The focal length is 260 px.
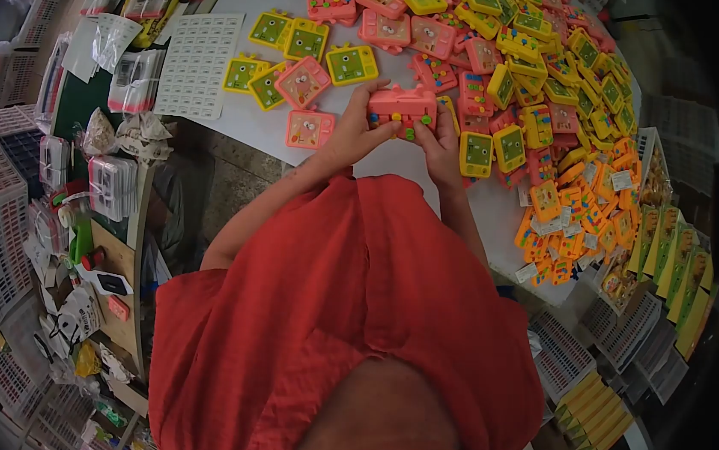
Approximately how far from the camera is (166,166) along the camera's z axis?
2.845 feet

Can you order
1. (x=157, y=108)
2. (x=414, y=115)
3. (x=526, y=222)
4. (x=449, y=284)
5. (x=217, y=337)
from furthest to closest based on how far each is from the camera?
(x=526, y=222)
(x=157, y=108)
(x=414, y=115)
(x=449, y=284)
(x=217, y=337)

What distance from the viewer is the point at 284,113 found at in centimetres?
54.8

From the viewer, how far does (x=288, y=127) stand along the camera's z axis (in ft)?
1.753

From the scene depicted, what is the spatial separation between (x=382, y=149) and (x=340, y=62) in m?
0.261

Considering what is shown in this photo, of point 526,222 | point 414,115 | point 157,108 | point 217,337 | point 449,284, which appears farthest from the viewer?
point 526,222

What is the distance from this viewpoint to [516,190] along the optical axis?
2.112ft

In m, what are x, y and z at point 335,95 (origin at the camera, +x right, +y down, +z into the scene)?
(-0.048, -0.288, 0.535)

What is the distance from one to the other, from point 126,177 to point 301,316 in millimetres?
694

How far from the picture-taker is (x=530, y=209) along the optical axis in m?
0.651

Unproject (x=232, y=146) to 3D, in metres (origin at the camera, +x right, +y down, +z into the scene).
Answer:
(-0.639, -0.403, 1.186)

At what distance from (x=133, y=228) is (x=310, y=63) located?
717 mm

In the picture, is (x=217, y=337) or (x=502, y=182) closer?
(x=217, y=337)

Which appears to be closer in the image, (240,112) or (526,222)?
(240,112)

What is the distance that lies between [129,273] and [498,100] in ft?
3.968

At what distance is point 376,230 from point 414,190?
0.103 m

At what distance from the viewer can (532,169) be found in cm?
58.4

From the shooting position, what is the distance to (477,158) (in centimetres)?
56.0

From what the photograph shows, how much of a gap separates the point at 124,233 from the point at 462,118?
1.044 meters

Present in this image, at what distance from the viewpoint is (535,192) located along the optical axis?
23.85 inches

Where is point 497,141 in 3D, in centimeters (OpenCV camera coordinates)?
(32.8, -19.2, 53.3)

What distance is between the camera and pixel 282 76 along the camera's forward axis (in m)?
0.453

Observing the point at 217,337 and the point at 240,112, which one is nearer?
the point at 217,337
